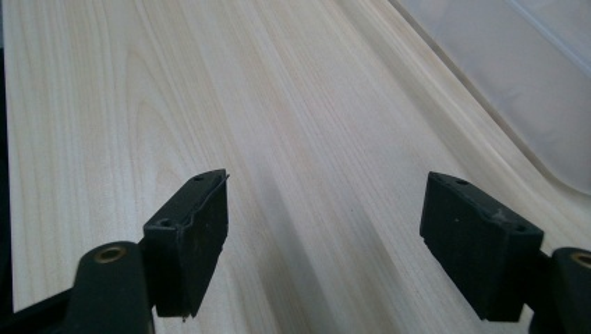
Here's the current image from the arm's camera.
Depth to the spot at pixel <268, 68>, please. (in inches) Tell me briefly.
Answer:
I'd estimate 6.8 in.
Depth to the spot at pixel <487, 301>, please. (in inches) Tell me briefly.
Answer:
I'd estimate 2.7 in.
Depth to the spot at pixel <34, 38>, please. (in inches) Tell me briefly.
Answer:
I'd estimate 7.4 in.
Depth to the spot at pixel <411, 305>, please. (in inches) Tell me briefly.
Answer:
I'd estimate 4.7 in.
